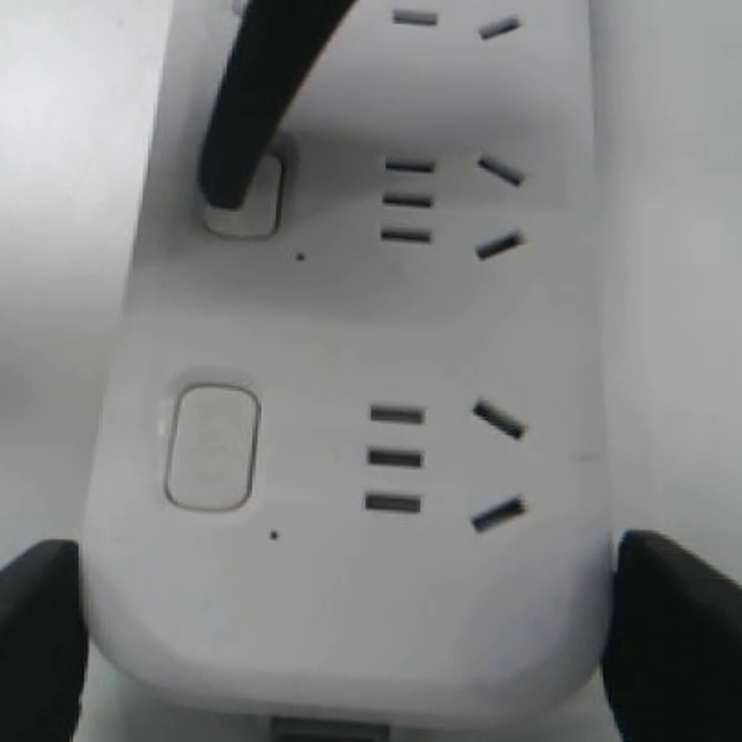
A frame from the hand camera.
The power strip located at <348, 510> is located 2.3 cm from the end effector's fingertips.
